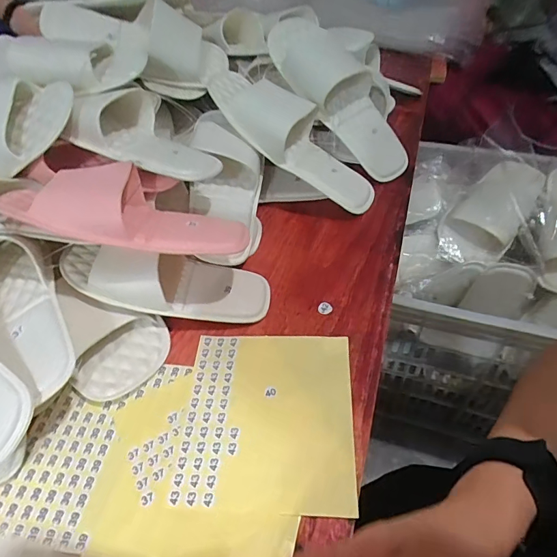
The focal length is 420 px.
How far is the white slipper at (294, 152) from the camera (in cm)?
58.1
